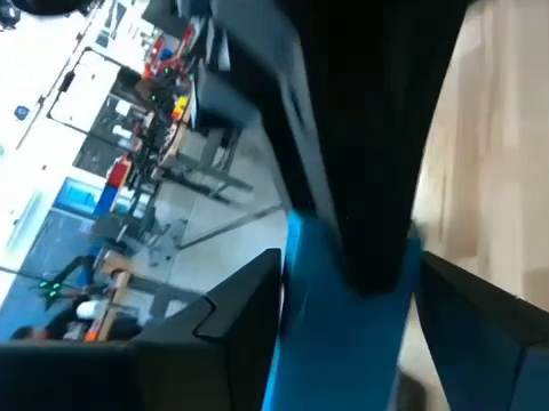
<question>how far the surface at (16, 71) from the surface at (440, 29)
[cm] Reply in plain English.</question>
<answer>The segment joining the surface at (16, 71) and the surface at (440, 29) has a length of 442.8 cm.</answer>
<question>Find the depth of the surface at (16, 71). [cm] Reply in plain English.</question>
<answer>From the lens, the surface at (16, 71) is about 361.4 cm away.</answer>
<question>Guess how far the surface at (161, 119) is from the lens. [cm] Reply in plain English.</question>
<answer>Relative to the camera, the surface at (161, 119) sits at a depth of 375.8 cm.</answer>
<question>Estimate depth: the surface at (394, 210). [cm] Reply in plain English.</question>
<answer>The surface at (394, 210) appears at a camera distance of 8.0 cm.</answer>
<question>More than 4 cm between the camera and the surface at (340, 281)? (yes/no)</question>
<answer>Yes</answer>
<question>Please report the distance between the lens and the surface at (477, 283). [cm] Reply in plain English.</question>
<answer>The range from the camera to the surface at (477, 283) is 7.7 cm.</answer>
